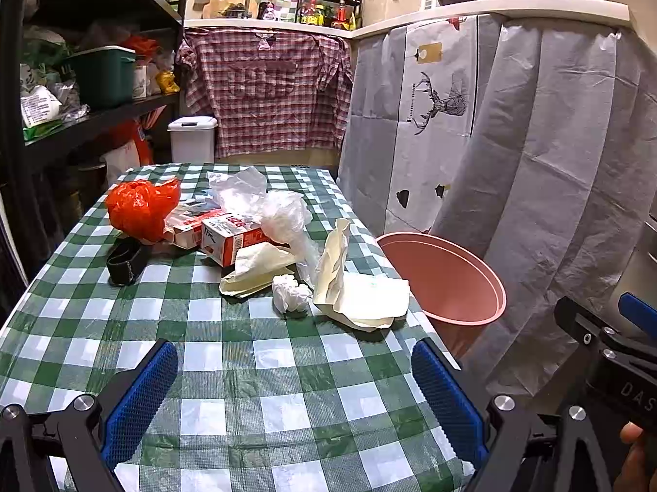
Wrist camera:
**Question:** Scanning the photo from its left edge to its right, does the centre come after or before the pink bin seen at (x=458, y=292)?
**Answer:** Before.

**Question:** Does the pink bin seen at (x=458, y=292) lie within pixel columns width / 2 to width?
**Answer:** Yes.

